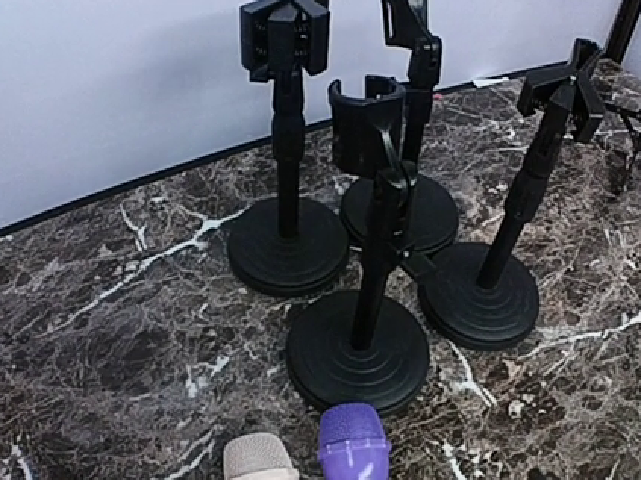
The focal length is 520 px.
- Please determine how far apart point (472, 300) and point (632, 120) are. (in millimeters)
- 460 mm.
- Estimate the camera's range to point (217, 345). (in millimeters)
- 403 mm.
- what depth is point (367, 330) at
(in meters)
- 0.36 m.
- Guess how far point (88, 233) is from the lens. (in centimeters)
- 48 cm.
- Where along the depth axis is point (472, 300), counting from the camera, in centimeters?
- 42 cm.
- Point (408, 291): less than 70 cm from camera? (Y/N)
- Y.
